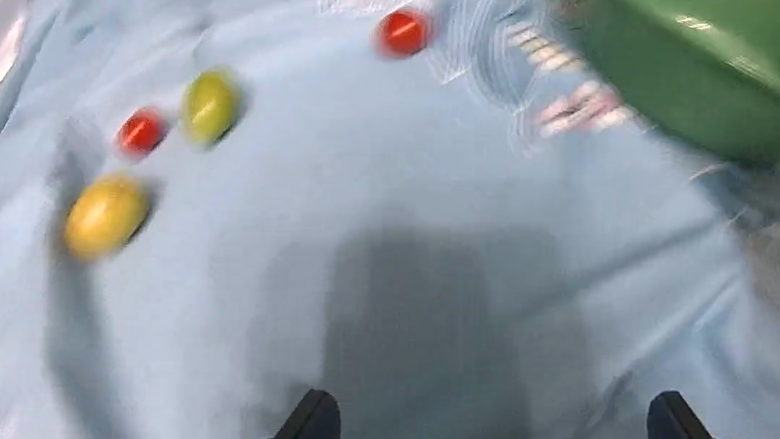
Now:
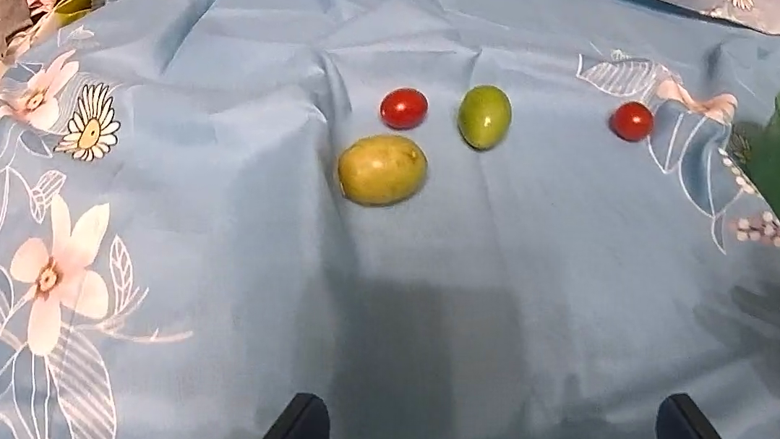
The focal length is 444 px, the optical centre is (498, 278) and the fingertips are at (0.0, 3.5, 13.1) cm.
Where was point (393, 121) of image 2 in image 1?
[127, 153]
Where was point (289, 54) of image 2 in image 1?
[39, 134]
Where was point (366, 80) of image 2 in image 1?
[110, 120]
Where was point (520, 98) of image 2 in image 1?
[264, 63]
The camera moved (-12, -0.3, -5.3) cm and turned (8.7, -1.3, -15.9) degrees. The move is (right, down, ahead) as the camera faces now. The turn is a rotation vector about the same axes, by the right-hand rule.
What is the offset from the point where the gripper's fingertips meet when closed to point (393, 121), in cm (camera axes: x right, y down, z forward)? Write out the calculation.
Same point in image 1: (127, 153)
Lens distortion: too large to triangulate
Estimated depth ≈ 25.2 cm
Right of the camera ≈ -6.4 cm
Down from the camera ≈ -9.5 cm
Offset = (right, down, depth) - fingertips = (-6.4, -9.5, 25.2) - (0.0, 3.5, 13.1) = (-6.4, -13.0, 12.1) cm
Between the fingers? no
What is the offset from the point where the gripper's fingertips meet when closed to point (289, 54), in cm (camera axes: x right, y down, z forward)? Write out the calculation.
Same point in image 1: (39, 134)
Lens distortion: too large to triangulate
Estimated depth ≈ 22.8 cm
Right of the camera ≈ -13.0 cm
Down from the camera ≈ -13.9 cm
Offset = (right, down, depth) - fingertips = (-13.0, -13.9, 22.8) - (0.0, 3.5, 13.1) = (-13.0, -17.4, 9.7) cm
Between the fingers? no
